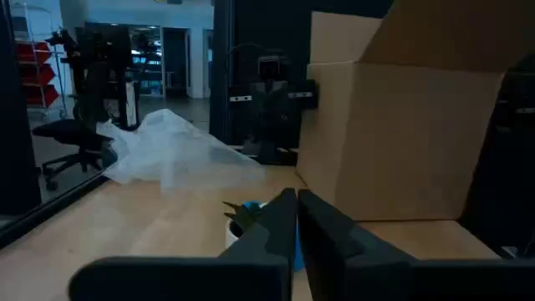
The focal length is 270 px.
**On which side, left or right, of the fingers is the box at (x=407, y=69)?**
right

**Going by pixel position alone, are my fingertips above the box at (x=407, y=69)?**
no

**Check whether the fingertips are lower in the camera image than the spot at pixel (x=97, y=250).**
no

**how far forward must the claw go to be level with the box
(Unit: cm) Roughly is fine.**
34 centimeters

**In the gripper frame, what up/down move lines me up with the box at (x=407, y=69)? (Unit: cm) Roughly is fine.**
3 centimeters up

